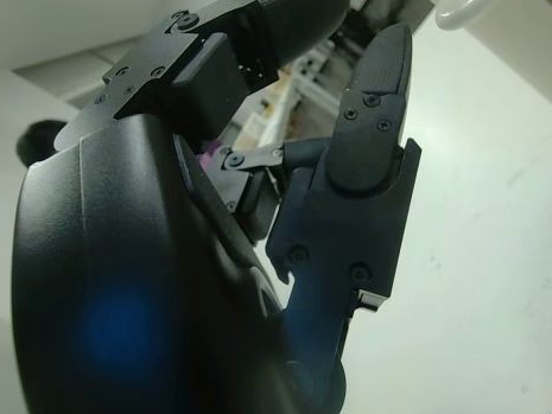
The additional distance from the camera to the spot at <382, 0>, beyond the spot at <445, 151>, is 3095mm.
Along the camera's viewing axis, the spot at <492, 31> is 123mm out.
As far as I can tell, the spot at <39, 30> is 2652mm from the camera.
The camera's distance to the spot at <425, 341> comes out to 207mm.
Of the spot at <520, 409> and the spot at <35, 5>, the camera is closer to the spot at <520, 409>.
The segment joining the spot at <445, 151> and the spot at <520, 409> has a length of 202mm.
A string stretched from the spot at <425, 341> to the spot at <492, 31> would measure 166mm.
